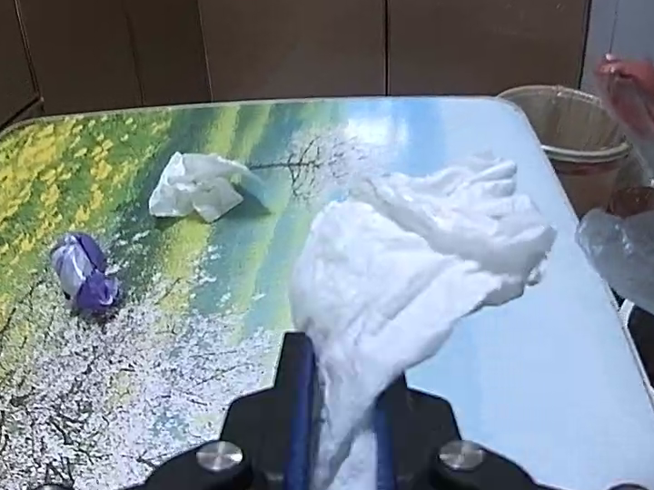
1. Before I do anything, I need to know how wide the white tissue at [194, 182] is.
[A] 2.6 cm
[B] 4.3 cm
[B] 4.3 cm
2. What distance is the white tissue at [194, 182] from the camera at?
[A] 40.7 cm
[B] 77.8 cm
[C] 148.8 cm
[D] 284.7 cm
[A] 40.7 cm
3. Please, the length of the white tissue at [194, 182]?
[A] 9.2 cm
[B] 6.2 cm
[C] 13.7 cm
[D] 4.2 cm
[B] 6.2 cm
